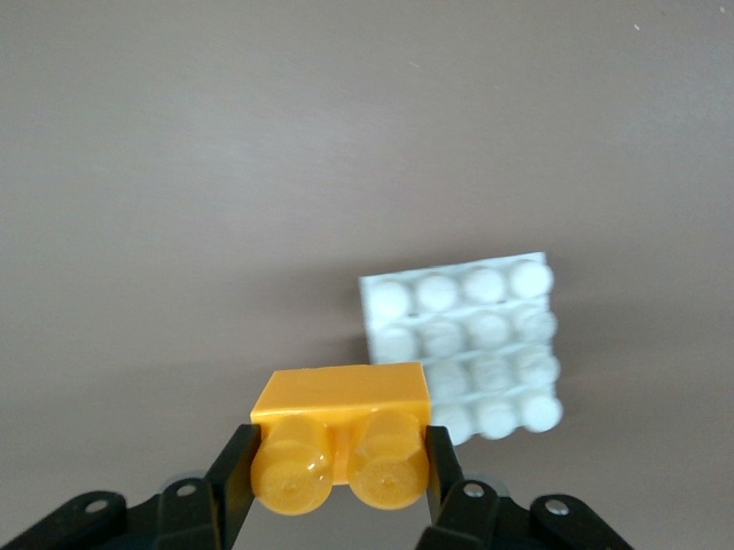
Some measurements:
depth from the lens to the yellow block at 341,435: 15 cm.
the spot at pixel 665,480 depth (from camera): 35 cm.
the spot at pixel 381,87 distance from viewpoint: 29 cm.
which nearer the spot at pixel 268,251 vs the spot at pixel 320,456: The spot at pixel 320,456.
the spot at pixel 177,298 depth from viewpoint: 31 cm.
